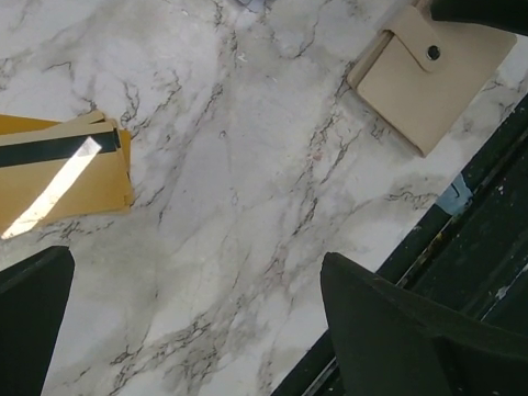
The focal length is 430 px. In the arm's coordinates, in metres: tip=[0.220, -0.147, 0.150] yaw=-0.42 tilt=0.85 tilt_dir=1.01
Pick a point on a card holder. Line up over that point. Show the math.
Card holder: pixel (423, 70)
Where the gripper would land: (168, 230)
Offset right in the image ≈ 0.169 m
Offset up in the image ≈ 0.107 m
Image right, in the arm's axes = (cos(yaw), sin(yaw)) = (cos(-0.42), sin(-0.42)) = (0.913, -0.408)
Image up, in the arm's axes = (-sin(yaw), cos(yaw)) = (0.408, 0.913)
Move = offset right × image right + offset up × image up = 0.169 × (0.913, -0.408) + 0.107 × (0.408, 0.913) = (0.198, 0.029) m
Goal = tip + move = (0.220, -0.147) + (0.198, 0.029) = (0.418, -0.118) m
Distance to move = √(0.198² + 0.029²) = 0.200 m
Already lined up (within 0.02 m)? 0.200 ≥ 0.02, so no
